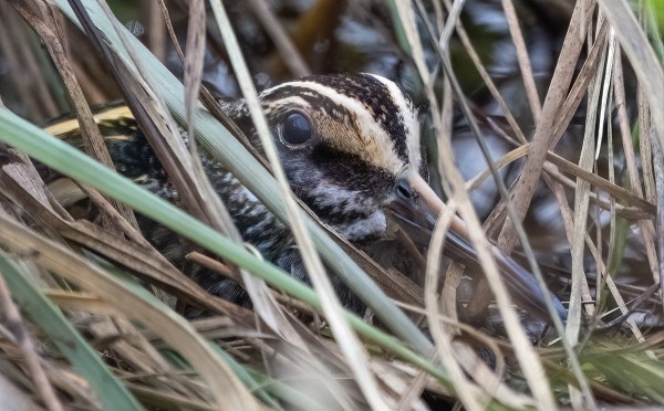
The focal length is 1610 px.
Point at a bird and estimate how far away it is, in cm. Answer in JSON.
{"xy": [321, 170], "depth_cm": 28.5}
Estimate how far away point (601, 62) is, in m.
0.264
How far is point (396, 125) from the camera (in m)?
0.282
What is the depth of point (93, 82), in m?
0.368
